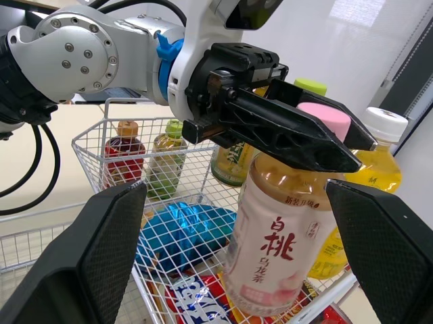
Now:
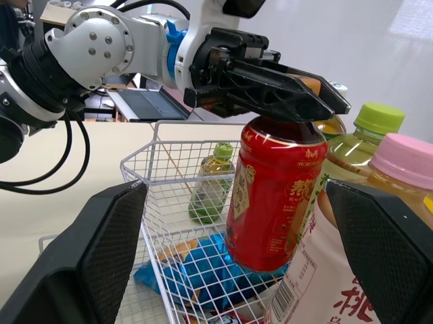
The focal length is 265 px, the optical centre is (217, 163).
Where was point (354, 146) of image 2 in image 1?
hidden
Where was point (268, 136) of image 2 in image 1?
moved
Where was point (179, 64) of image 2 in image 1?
moved
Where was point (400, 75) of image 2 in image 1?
[339, 56]
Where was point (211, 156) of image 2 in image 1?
[163, 134]
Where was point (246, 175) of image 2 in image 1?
moved
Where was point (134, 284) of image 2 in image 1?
hidden
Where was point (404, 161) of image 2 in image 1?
hidden
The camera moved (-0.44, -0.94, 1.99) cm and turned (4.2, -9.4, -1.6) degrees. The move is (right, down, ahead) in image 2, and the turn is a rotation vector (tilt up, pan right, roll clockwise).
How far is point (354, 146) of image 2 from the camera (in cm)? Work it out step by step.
Same point in image 1: hidden, so can't triangulate
Depth: about 20.7 cm
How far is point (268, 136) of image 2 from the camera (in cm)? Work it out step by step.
Same point in image 1: it moved, so can't triangulate
Depth: about 16.6 cm
